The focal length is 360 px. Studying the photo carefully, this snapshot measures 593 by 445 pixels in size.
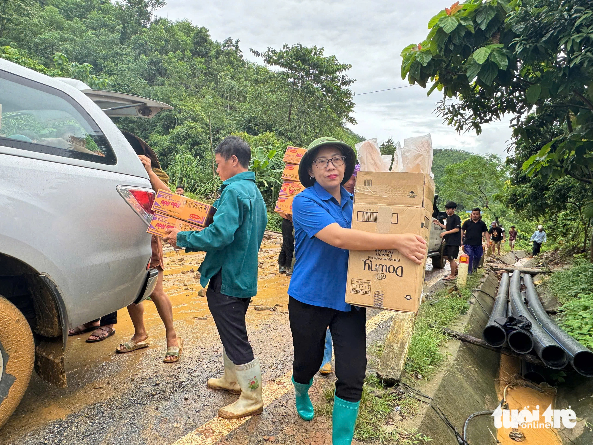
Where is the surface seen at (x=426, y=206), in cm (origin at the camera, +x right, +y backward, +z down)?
(65, -179, -8)

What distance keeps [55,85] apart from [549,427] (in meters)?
5.56

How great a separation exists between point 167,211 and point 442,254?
9014 millimetres

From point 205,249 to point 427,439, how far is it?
1.86 meters

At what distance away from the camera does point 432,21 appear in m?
4.00

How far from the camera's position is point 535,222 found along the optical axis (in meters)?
23.8

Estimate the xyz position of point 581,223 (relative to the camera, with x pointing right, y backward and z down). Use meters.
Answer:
(9.61, -12.06, 0.02)

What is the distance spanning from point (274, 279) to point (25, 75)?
5117 mm

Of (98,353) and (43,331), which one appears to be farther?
(98,353)

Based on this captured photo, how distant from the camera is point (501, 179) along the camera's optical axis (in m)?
28.7

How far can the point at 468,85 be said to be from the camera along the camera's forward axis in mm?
4625

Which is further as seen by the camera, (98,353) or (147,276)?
(98,353)

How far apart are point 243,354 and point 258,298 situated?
122 inches

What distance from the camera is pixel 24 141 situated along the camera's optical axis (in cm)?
191

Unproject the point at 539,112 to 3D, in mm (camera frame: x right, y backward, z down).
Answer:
(3397, -5004, -1540)

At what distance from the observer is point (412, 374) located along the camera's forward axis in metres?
3.15

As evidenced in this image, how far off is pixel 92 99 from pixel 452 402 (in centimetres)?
426

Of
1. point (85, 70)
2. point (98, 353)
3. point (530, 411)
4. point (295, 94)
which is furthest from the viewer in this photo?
point (295, 94)

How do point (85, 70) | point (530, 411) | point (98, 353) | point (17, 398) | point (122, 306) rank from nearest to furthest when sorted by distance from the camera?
point (17, 398)
point (122, 306)
point (98, 353)
point (530, 411)
point (85, 70)

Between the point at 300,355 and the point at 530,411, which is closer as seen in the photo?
the point at 300,355

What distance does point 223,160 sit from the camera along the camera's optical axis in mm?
2402

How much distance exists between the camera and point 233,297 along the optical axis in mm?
2318

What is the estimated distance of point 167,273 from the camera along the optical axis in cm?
636
